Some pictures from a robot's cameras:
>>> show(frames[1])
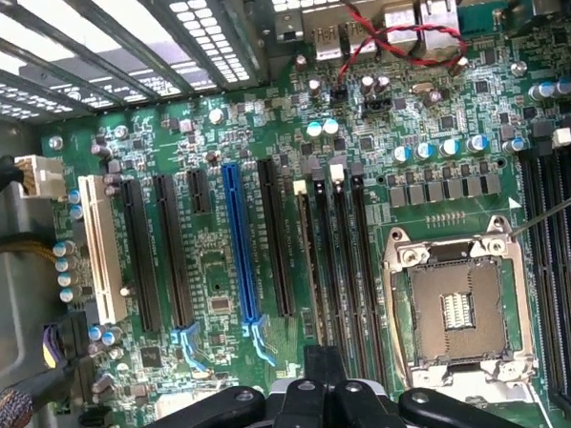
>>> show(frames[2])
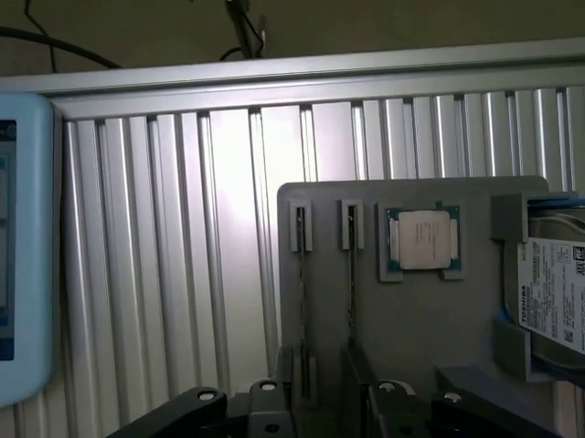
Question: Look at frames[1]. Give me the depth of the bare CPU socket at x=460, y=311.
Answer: I'd estimate 8.3 inches.

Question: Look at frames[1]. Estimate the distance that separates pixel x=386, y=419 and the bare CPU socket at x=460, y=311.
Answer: Best guess: 5.9 inches.

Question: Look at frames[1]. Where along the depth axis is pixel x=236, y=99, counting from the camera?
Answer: Somewhere near 8.7 inches.

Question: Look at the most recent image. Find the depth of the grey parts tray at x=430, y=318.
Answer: That's 10.7 inches.

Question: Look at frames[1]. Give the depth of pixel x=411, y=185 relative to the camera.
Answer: I'd estimate 8.2 inches.

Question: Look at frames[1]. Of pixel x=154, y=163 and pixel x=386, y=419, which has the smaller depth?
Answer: Pixel x=386, y=419, it seems.

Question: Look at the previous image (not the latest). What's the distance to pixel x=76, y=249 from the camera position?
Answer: Estimated at 9.0 inches.

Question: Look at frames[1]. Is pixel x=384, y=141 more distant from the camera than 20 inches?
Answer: no

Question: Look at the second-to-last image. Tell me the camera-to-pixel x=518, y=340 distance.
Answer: Its depth is about 8.2 inches.

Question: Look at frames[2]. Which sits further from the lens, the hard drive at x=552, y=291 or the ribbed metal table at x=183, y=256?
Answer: The ribbed metal table, I'd say.

